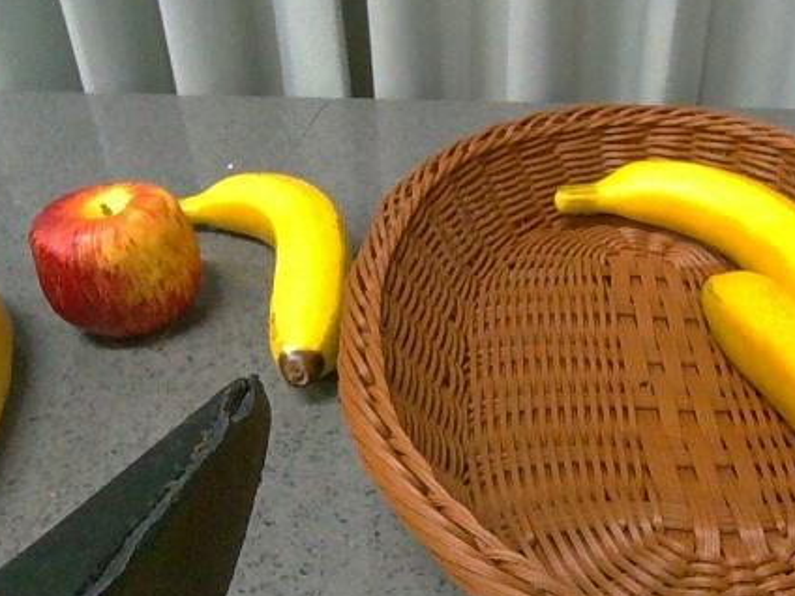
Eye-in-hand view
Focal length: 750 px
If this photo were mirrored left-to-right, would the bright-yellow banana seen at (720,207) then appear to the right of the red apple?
no
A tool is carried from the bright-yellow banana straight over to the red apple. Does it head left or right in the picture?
left
